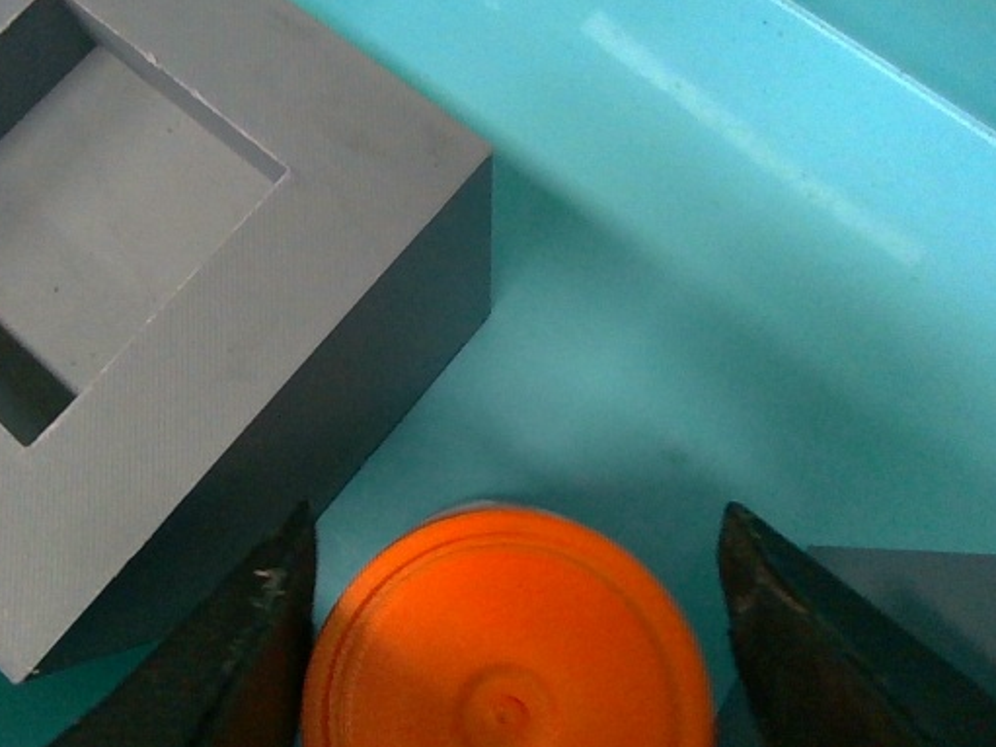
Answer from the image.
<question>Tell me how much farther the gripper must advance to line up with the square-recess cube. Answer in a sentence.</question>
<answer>Along where the gripper points, the separation between its tips and the square-recess cube is 1.4 inches.</answer>
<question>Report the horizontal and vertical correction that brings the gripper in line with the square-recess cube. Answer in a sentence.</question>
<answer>The lateral and vertical move bringing the gripper in line with the square-recess cube is 2.0 inches to the left and 0.9 inches up.</answer>
